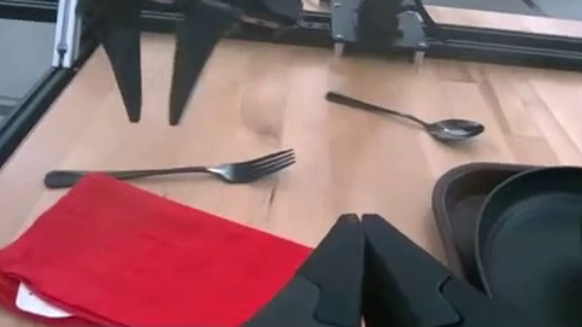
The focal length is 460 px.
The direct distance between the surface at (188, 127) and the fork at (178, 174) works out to 7 centimetres.
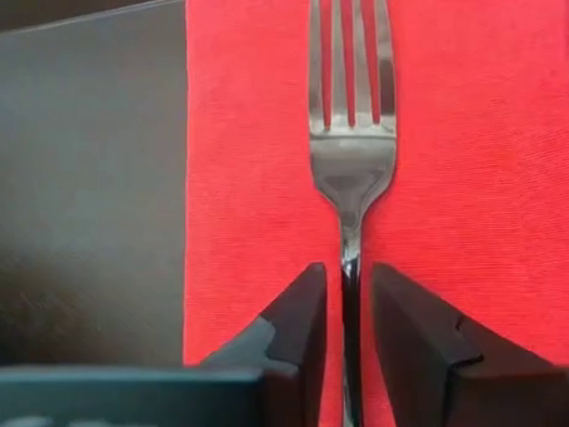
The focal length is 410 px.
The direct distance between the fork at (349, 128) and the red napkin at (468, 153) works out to 3 centimetres.
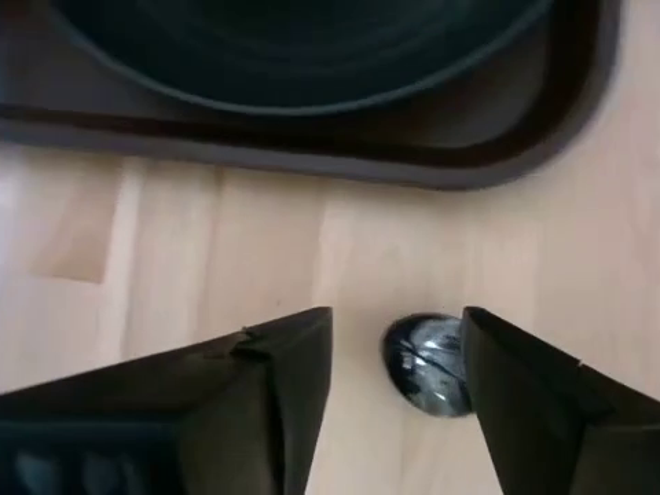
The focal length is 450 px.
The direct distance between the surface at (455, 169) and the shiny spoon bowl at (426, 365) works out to 7 centimetres.
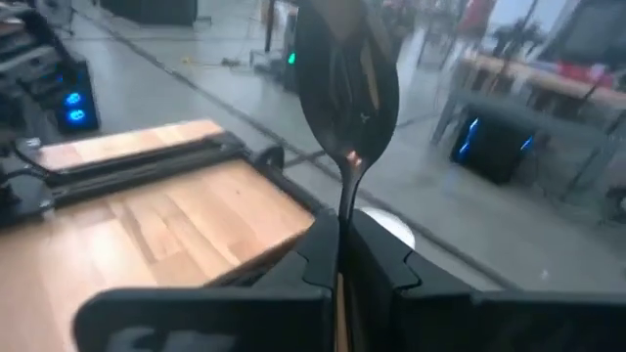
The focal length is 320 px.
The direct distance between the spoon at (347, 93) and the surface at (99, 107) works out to 290 centimetres.
